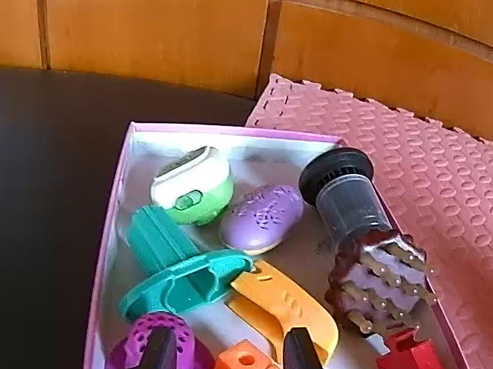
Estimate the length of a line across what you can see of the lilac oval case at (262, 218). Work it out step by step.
Real size ≈ 3.6 cm
Opposite edges: (242, 200), (284, 237)
Size in pixels = √((284 - 242)² + (237 - 200)²) = 56 px
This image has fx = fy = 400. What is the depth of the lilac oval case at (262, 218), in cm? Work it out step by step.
Depth = focal length × real size / size in pixels = 400 × 3.6 / 56 = 25.7 cm
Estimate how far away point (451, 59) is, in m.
0.449
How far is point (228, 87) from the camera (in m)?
0.571
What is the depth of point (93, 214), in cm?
31.4
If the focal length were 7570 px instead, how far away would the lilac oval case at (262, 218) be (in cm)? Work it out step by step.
Depth = focal length × real size / size in pixels = 7570 × 3.6 / 56 = 486.6 cm
